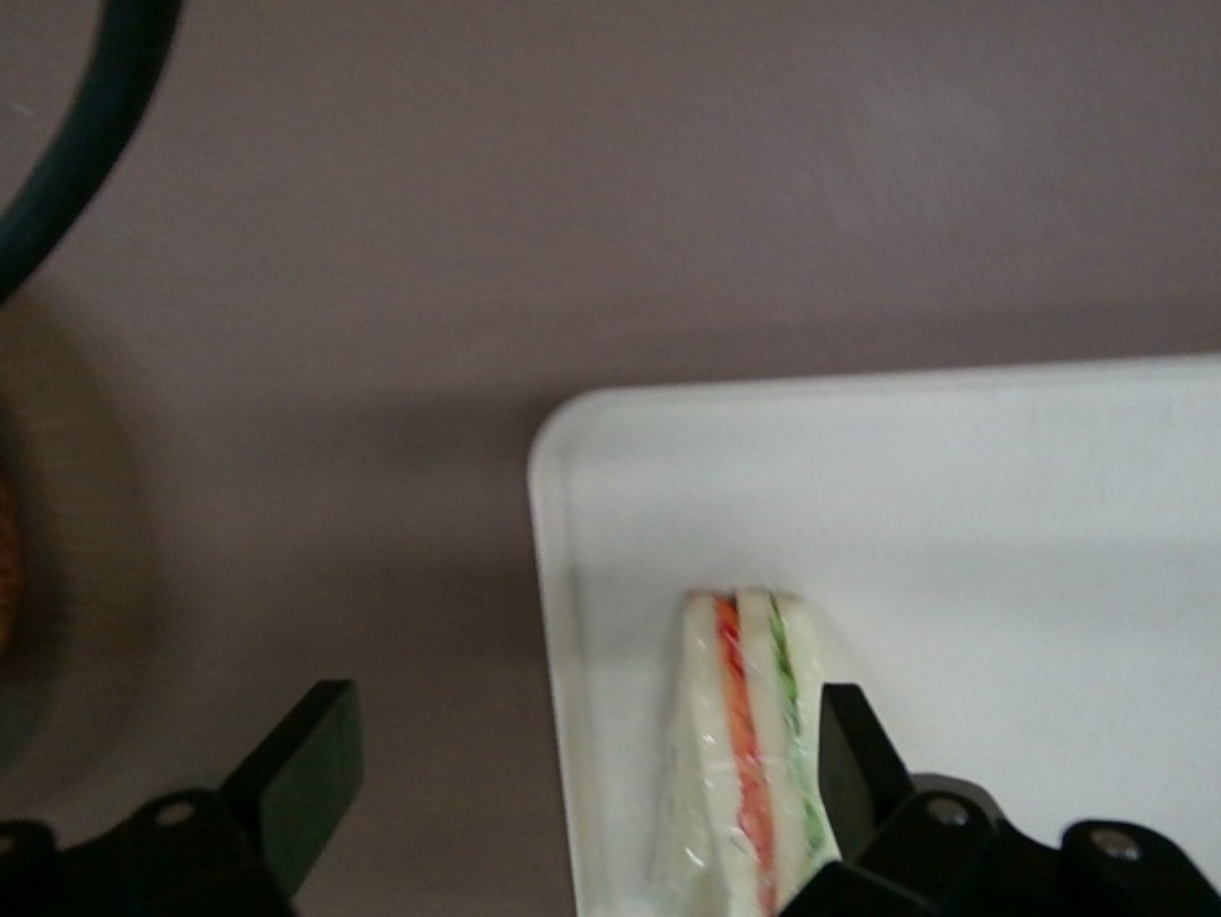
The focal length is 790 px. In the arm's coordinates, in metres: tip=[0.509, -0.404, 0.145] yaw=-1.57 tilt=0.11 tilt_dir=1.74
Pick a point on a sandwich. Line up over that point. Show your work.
Sandwich: at (741, 757)
Where the gripper would land: (661, 508)
Gap right in the image: about 0.031 m
Gap up in the image: about -0.075 m
Image right, in the arm's axes = (cos(yaw), sin(yaw)) = (cos(-1.57), sin(-1.57)) = (0.001, -1.000)
Image up, in the arm's axes = (-sin(yaw), cos(yaw)) = (1.000, 0.001)
Move = gap right * image right + gap up * image up = 0.031 * (0.001, -1.000) + (-0.075) * (1.000, 0.001) = (-0.075, -0.031) m
New position = tip + move = (0.509, -0.404) + (-0.075, -0.031) = (0.434, -0.435) m
Length of the move = sqrt((-0.075)^2 + (-0.031)^2) = 0.081 m
Lined up to begin with (within 0.02 m)? 0.081 >= 0.02, so no
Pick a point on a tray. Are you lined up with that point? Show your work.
Tray: at (1055, 514)
Where the gripper would land: (661, 508)
Gap right in the image: about 0.146 m
Gap up in the image: about 0.000 m
Image right, in the arm's axes = (cos(yaw), sin(yaw)) = (cos(-1.57), sin(-1.57)) = (0.001, -1.000)
Image up, in the arm's axes = (-sin(yaw), cos(yaw)) = (1.000, 0.001)
Move = gap right * image right + gap up * image up = 0.146 * (0.001, -1.000) + 0.000 * (1.000, 0.001) = (0.000, -0.146) m
New position = tip + move = (0.509, -0.404) + (0.000, -0.146) = (0.509, -0.550) m
Length of the move = sqrt(0.000^2 + (-0.146)^2) = 0.146 m
Lined up (within 0.02 m)? 0.146 >= 0.02, so no
